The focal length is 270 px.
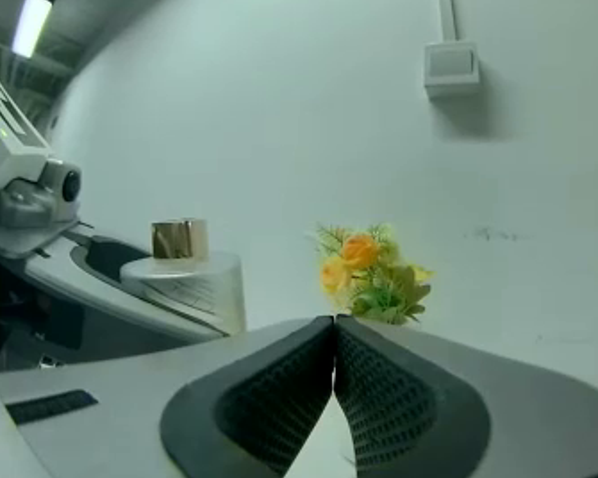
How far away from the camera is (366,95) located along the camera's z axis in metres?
0.422

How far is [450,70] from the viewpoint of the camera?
12.03 inches

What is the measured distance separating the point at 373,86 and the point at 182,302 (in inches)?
17.80

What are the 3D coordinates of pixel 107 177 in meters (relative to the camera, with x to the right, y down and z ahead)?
(-0.796, -0.211, 1.015)

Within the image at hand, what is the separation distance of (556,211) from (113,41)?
2079mm

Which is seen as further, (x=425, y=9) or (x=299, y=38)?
(x=299, y=38)

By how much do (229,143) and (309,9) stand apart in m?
0.374

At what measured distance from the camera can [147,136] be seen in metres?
0.835

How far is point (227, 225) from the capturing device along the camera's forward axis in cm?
60.9

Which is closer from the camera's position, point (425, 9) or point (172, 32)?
point (425, 9)

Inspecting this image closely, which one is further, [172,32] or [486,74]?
[172,32]

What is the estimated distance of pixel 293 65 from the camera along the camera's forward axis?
508mm

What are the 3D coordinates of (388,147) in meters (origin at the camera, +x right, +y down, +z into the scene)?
(0.145, -0.147, 0.408)

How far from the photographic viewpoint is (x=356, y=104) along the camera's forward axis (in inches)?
17.12

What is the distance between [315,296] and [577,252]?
0.415 m

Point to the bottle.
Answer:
(182,279)

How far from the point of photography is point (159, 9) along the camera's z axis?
35.76 inches

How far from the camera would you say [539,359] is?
29.5 centimetres
